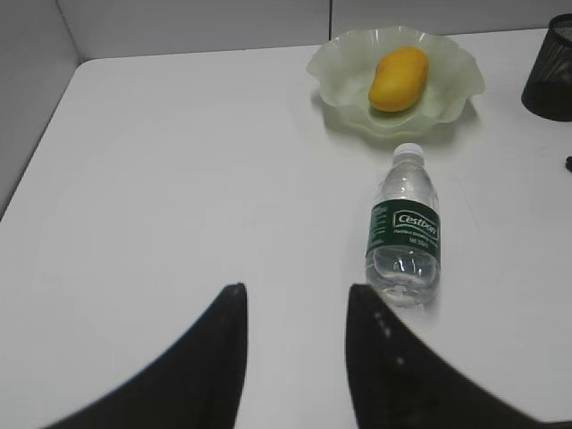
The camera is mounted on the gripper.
If you slide a sheet of paper up over the printed photo from its bottom edge, which of the mango or the bottle at (404,243) gets hidden first? Answer: the bottle
Were the photo printed and hung upside down on a wall, which of the bottle at (404,243) or the mango would be seen nearer the floor? Answer: the mango
From the point of view of a person staring straight into this camera, is the bottle at (404,243) toward their left or right? Answer: left
To put the mango at the image centre by turning the camera, should the camera turn left or right? Answer: right
Cropping away the half of the image without the mango, which half would be kept, left or right? Answer: right
